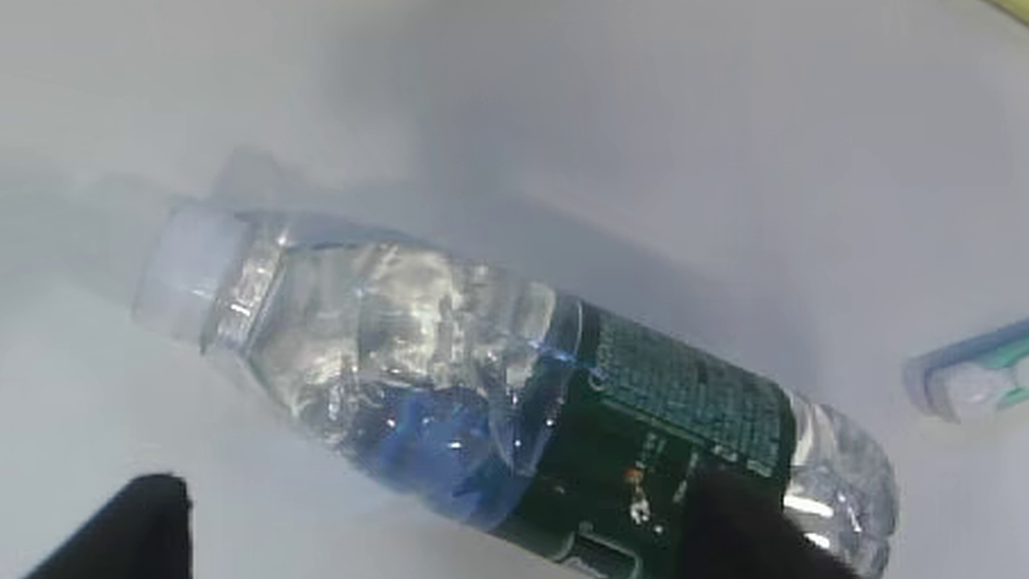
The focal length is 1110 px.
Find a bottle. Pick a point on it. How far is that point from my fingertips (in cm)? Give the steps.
Where the fingertips would meet: pixel (437, 552), depth ~ 12.0 cm
Bottle: pixel (544, 421), depth ~ 24.3 cm
Forward = object depth - fingertip depth = 24.3 - 12.0 = 12.3 cm
Right of the fingertips ~ 2.5 cm
Down from the fingertips ~ 0.4 cm
Straight-line distance = sqrt(forward**2 + right**2 + down**2) = sqrt(12.3**2 + 2.5**2 + 0.4**2) = 12.6 cm
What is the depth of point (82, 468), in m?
0.284
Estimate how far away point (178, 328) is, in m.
0.258
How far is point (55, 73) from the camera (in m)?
0.291
